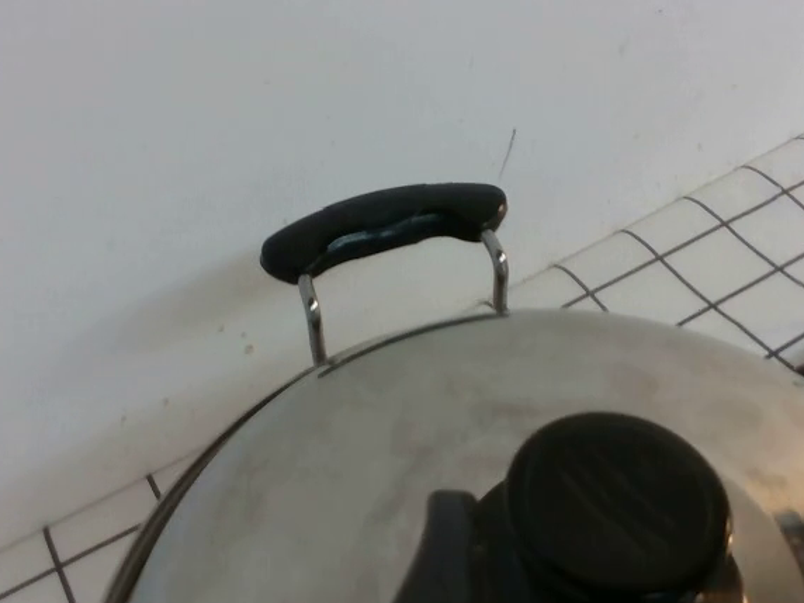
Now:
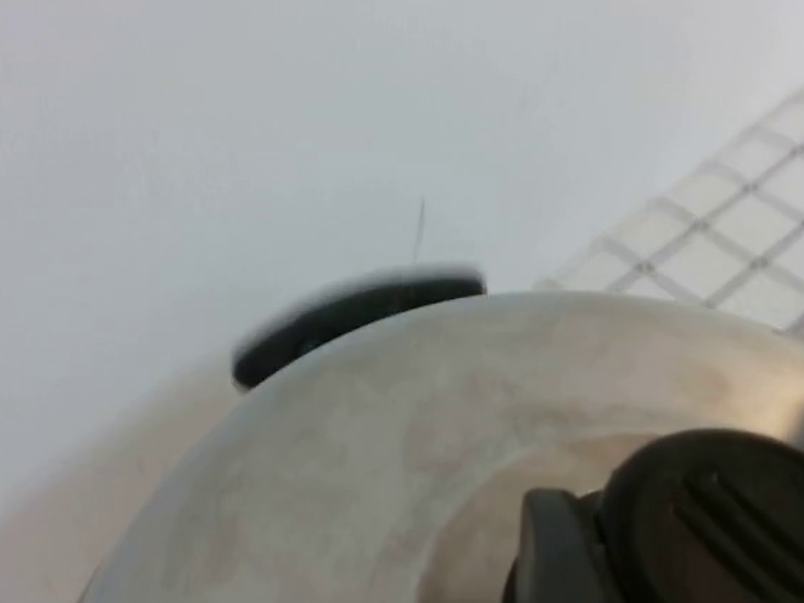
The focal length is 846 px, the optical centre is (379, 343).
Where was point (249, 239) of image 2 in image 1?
[347, 127]
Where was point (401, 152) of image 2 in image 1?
[502, 62]
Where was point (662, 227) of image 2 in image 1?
[750, 182]
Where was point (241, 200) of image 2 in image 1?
[344, 86]
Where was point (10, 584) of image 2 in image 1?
[94, 419]
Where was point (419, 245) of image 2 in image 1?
[506, 160]
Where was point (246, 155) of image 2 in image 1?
[355, 42]
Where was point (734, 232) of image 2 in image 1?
out of view
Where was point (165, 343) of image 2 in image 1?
[257, 217]
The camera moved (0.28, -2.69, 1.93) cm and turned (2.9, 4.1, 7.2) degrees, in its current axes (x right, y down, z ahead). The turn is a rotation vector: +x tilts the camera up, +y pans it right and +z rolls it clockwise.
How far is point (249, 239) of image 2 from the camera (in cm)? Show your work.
In image 1: (347, 127)
Lens distortion: small
Corrected for the turn = (347, 127) rotated by (-2.9, -4.1, -7.2) degrees = (263, 180)
Disparity in y = 180 − 239 = -59 px
Pixels from centre = 180 − 343 = -163 px
Depth = (focal length × move down − pixels from centre × move ahead) ÷ disparity = (846 × (-2.69) − (-163) × 1.93) ÷ (-59) = (-2275.74 − (-314.59)) ÷ (-59) = -1961.15 ÷ (-59) = 33.2 cm
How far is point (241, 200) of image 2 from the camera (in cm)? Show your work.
In image 1: (344, 86)
Lens distortion: small
Corrected for the turn = (344, 86) rotated by (-2.9, -4.1, -7.2) degrees = (255, 141)
Disparity in y = 141 − 200 = -59 px
Pixels from centre = 141 − 343 = -202 px
Depth = (focal length × move down − pixels from centre × move ahead) ÷ disparity = (846 × (-2.69) − (-202) × 1.93) ÷ (-59) = (-2275.74 − (-389.86)) ÷ (-59) = -1885.88 ÷ (-59) = 32.0 cm
